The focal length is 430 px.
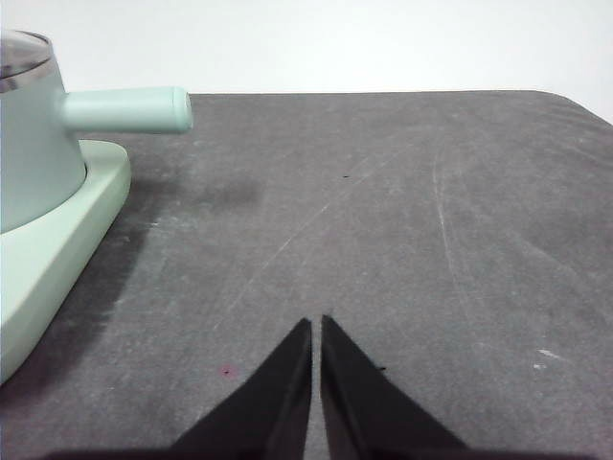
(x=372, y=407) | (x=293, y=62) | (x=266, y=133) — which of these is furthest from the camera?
(x=293, y=62)

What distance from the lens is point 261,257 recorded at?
0.340 m

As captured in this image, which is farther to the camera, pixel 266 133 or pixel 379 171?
pixel 266 133

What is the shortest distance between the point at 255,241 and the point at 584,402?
246mm

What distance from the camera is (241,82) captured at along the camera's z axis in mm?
687

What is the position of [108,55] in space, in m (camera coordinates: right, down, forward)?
(-0.309, -0.261, 0.653)

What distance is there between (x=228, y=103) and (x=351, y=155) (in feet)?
0.827

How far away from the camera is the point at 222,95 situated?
682 mm

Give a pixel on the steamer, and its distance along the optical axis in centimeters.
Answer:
(33, 124), 26.3 centimeters

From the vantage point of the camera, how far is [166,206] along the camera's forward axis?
1.311 feet

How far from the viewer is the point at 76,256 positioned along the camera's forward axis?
0.273 meters

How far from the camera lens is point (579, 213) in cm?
39.9

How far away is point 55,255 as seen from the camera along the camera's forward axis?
0.824ft

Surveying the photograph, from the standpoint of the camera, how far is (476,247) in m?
0.352

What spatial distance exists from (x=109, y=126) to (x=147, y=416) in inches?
7.25

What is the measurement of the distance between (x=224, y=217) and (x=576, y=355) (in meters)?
0.283

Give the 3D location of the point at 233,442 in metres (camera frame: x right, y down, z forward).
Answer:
(-0.013, 0.033, 0.068)

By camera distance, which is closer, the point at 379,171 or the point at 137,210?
the point at 137,210
